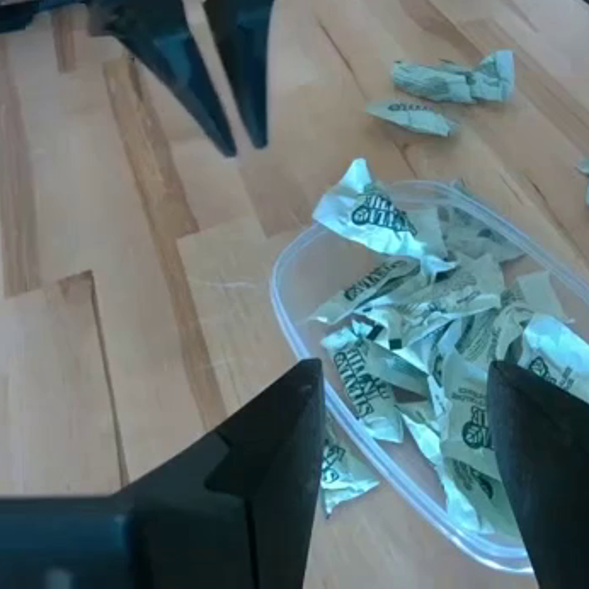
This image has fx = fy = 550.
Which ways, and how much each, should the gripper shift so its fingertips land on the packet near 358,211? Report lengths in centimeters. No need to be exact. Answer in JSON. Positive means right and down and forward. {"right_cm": -1, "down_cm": -1, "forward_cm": 12}
